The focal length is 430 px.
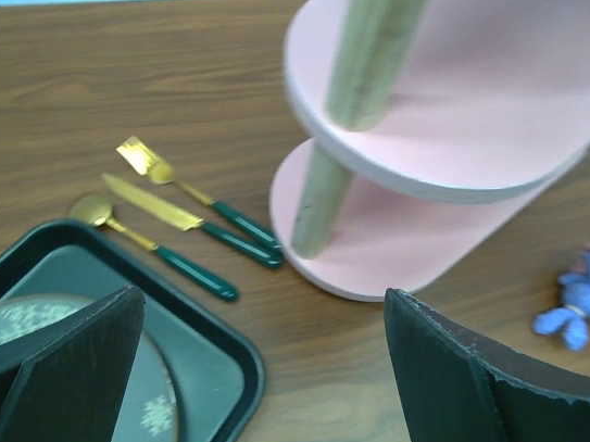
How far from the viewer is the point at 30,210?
0.384 m

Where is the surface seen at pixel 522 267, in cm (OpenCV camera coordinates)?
(21.9, 4.5, 41.0)

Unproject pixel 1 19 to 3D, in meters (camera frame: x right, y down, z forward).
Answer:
(-0.356, -0.245, 0.504)

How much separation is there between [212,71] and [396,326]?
43.8 cm

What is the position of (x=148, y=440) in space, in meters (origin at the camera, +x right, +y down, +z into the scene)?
(-0.102, 0.153, 0.288)

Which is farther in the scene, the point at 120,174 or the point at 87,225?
the point at 120,174

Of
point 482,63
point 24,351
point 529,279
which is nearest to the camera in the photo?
point 24,351

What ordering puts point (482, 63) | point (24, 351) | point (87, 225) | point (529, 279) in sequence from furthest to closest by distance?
point (529, 279)
point (87, 225)
point (482, 63)
point (24, 351)

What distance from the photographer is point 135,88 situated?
470 mm

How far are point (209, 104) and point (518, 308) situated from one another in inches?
14.75

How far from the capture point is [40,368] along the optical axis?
81mm

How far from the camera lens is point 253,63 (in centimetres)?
50.9

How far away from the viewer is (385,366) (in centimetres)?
35.0

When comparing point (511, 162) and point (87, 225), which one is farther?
point (87, 225)

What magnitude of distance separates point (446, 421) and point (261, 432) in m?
0.257

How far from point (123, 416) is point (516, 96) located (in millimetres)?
331

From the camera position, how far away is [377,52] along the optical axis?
0.581 feet

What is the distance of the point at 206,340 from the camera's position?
34.2 cm

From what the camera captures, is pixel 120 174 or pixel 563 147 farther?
pixel 120 174

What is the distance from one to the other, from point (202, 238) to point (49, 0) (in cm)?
40.6

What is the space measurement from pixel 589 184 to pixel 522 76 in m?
0.296

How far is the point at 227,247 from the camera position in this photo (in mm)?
387

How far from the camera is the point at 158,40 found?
51.2cm
